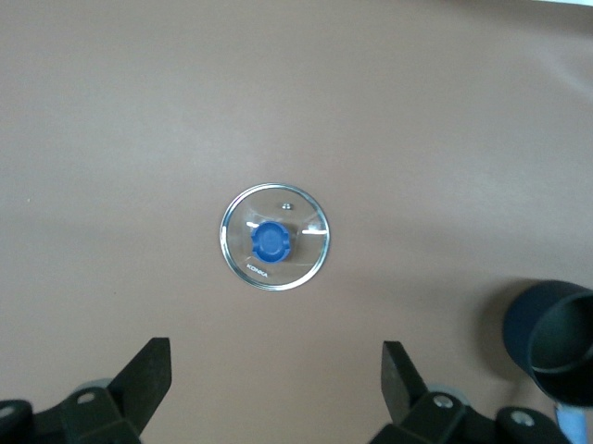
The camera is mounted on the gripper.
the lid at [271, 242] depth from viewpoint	20.6 inches
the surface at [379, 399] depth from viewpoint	23.5 inches
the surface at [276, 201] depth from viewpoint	22.4 inches
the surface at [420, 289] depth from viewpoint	22.7 inches
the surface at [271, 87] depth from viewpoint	21.8 inches
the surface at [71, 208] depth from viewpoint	23.0 inches
